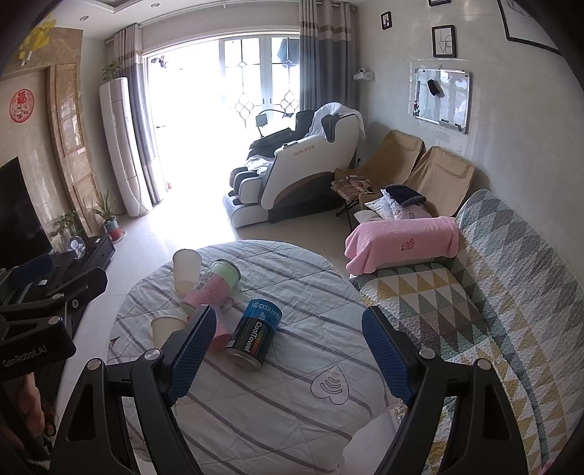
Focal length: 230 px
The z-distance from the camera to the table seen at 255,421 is twenty-six centimetres.
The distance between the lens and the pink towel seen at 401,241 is ninety centimetres.
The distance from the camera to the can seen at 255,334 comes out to thirty-two centimetres.
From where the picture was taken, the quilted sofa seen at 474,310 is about seventy-five centimetres away.
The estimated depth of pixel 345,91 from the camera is two hundred ten centimetres.
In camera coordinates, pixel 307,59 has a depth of one hundred seventy-nine centimetres.
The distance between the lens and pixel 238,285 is forty-eight centimetres.
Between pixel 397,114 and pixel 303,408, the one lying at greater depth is pixel 397,114.
